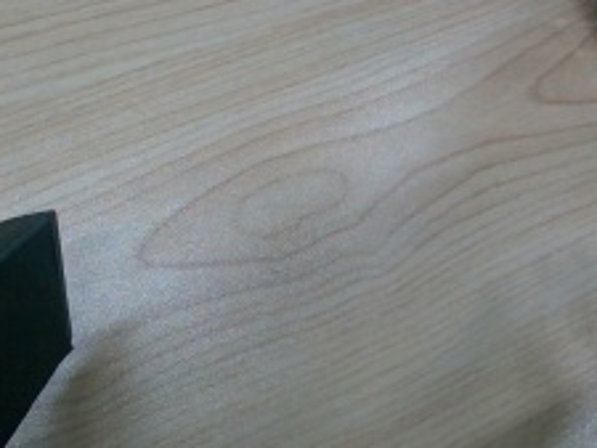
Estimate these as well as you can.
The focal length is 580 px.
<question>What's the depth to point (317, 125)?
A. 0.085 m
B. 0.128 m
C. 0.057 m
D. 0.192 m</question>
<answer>B.</answer>
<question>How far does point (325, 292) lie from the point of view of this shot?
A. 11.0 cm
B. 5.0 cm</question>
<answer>A.</answer>
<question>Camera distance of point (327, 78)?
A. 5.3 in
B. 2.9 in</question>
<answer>A.</answer>
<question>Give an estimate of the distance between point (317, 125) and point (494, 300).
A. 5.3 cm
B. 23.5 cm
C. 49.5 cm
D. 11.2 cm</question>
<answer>A.</answer>
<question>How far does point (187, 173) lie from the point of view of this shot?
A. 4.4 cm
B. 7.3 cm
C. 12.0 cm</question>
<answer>C.</answer>
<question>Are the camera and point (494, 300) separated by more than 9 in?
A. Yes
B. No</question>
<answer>B.</answer>
